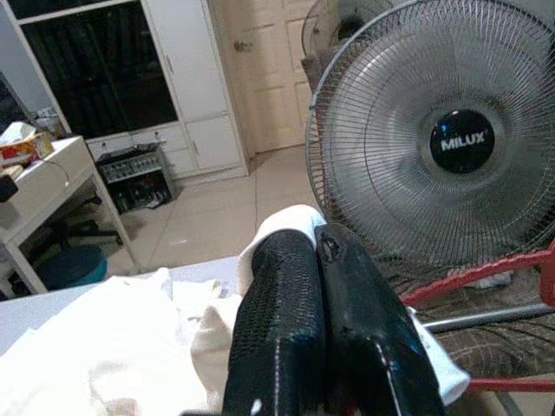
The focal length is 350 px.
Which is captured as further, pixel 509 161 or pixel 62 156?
pixel 62 156

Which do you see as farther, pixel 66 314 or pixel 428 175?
pixel 428 175

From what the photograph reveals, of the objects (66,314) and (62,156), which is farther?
(62,156)

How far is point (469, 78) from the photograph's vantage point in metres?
0.538

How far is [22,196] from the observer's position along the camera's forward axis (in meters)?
0.951

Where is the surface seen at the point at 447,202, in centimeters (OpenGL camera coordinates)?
(27.2, 0.9, -57.7)

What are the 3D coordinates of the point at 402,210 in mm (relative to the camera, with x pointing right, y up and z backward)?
(202, -4, -585)

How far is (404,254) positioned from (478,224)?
0.416ft

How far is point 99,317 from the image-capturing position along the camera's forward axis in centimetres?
33.9

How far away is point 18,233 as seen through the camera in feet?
3.035

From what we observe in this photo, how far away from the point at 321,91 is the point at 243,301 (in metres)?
0.566

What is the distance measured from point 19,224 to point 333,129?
2.866ft

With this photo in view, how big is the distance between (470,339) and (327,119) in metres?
0.479

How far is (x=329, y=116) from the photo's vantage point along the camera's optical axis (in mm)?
572

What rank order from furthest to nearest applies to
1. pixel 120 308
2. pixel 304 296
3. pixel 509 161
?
pixel 509 161
pixel 120 308
pixel 304 296

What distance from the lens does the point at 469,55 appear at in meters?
0.533

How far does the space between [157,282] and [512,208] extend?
54.3 centimetres

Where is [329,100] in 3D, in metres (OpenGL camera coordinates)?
(0.079, 0.177, -0.579)

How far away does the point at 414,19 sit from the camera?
1.736ft

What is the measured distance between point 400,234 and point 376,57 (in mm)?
286

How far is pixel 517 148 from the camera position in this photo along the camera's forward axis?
1.823ft

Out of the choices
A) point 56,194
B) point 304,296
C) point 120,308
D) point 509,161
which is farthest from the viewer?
point 56,194

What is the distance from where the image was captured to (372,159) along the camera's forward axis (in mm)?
570
